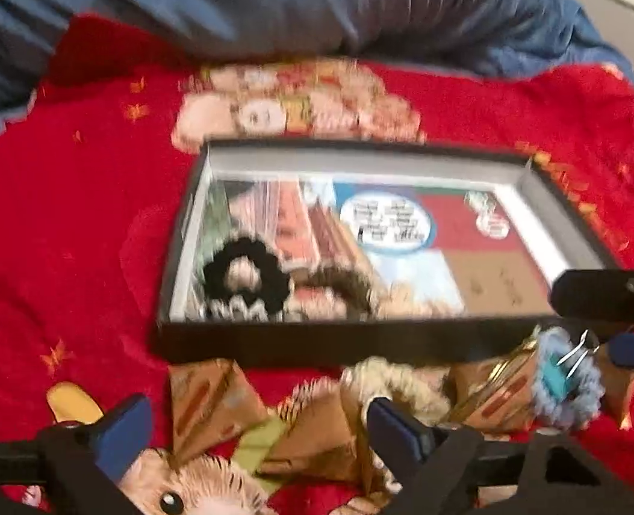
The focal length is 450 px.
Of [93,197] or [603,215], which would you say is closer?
[93,197]

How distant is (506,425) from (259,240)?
0.578 ft

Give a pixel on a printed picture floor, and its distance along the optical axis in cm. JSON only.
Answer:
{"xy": [494, 283], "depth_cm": 30.9}

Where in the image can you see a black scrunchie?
[247, 275]

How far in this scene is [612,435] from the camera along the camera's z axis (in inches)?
8.76

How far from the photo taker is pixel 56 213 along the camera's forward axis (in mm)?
323

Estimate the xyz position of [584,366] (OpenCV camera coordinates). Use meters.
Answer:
(0.169, 0.063, 0.238)

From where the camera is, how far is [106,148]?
0.417 meters

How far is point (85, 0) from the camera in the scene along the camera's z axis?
1.515 feet

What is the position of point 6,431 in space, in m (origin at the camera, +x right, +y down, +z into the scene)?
(-0.163, 0.090, 0.183)

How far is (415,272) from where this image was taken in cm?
31.2

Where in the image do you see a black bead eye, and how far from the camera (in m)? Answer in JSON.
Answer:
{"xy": [171, 503], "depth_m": 0.179}

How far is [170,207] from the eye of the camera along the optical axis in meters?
0.346

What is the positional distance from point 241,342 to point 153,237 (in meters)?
0.132

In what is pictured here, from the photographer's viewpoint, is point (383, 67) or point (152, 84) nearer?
point (152, 84)

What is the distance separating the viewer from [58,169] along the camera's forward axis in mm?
379

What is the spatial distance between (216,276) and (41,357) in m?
0.119

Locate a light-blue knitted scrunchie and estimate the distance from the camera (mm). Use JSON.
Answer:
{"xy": [569, 387], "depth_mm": 232}

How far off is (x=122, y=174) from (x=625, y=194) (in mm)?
574

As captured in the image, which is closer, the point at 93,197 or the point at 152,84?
the point at 93,197

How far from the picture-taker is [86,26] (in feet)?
1.516
